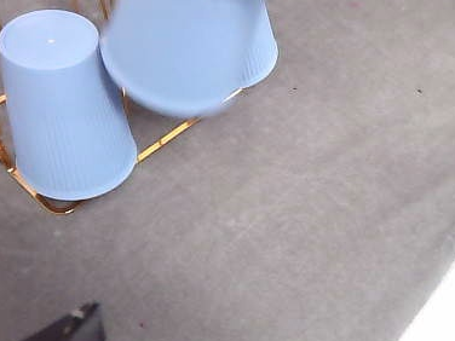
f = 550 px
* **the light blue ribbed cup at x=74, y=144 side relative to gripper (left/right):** Left
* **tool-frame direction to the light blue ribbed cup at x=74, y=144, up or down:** Down
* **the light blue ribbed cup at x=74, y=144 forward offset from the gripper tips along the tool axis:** 23.6 centimetres
